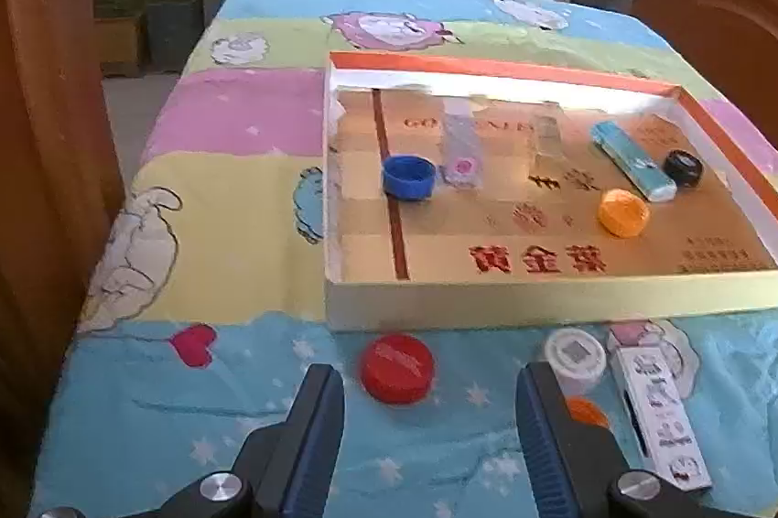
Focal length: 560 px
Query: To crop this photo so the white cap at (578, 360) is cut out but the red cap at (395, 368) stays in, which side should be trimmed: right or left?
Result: right
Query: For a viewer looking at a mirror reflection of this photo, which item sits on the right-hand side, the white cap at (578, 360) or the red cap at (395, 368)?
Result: the red cap
